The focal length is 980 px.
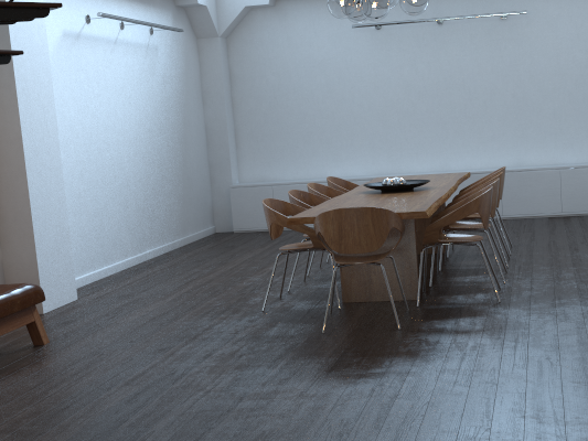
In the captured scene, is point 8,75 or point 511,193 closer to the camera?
point 8,75

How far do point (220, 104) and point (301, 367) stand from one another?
25.6 ft

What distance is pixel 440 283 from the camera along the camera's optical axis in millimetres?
7994

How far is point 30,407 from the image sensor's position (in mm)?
5354

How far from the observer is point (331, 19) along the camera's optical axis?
1283 centimetres

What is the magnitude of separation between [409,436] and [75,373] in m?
2.53

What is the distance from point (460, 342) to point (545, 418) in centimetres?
160

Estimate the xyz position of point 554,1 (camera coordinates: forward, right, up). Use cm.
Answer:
(1211, 326, 274)

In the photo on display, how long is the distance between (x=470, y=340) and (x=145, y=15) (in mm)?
6781

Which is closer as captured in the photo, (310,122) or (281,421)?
(281,421)

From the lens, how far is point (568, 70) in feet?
39.9

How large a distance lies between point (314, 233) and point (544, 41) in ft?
20.5

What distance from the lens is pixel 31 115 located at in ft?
26.8

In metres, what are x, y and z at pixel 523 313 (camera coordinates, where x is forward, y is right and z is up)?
(6.59, 1.57, -0.64)

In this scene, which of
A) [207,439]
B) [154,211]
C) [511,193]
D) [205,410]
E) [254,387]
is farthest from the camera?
[511,193]

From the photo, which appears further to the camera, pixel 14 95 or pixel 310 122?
pixel 310 122

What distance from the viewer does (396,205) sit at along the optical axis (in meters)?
7.14

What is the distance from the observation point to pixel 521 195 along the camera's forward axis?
1203 centimetres

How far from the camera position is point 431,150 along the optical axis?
41.7ft

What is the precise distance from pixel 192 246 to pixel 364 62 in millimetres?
3307

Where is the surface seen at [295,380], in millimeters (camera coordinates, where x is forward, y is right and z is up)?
(5393, 7, -886)

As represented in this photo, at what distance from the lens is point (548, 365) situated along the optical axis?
17.1ft

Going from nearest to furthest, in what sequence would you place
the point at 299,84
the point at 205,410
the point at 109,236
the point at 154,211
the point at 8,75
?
the point at 205,410 → the point at 8,75 → the point at 109,236 → the point at 154,211 → the point at 299,84
